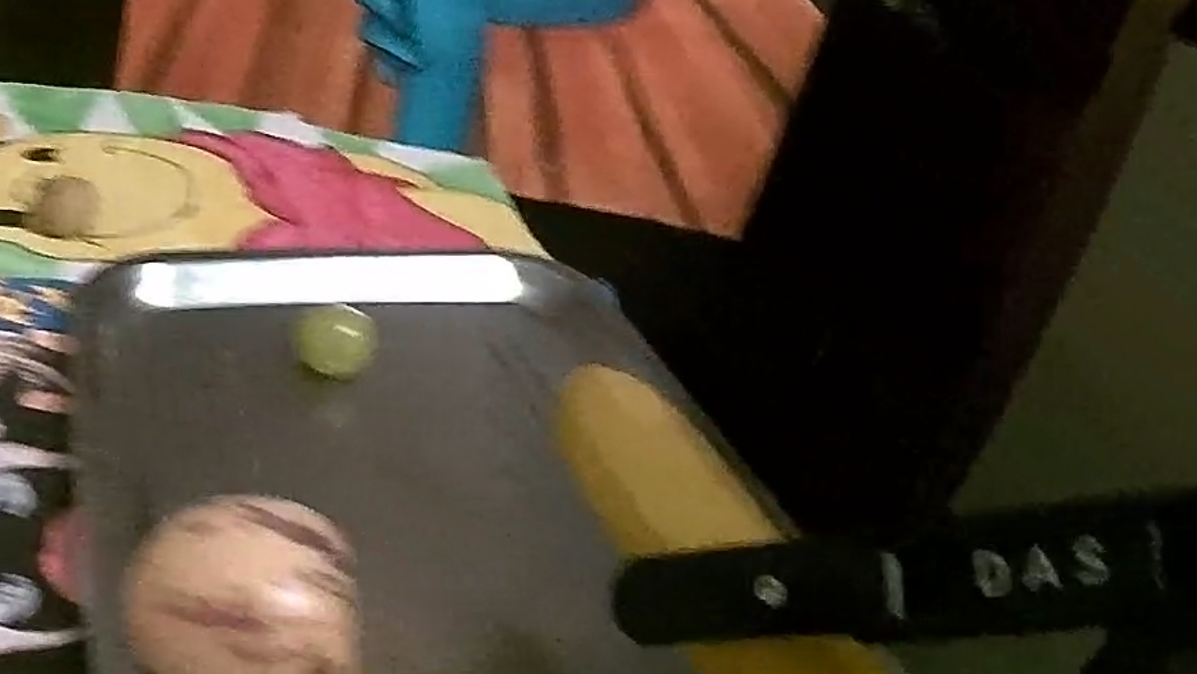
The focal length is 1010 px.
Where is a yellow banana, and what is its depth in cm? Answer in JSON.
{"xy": [659, 485], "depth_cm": 22.3}
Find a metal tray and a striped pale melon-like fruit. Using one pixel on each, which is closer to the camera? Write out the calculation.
Metal tray: pixel (442, 444), depth ~ 32.7 cm
Striped pale melon-like fruit: pixel (246, 613), depth ~ 19.1 cm
Depths: 19.1 < 32.7
Closer to the camera: striped pale melon-like fruit
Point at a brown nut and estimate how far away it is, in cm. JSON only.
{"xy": [66, 207], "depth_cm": 39.8}
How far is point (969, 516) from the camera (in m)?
0.140
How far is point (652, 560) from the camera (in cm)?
20.2
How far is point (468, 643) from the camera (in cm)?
25.7
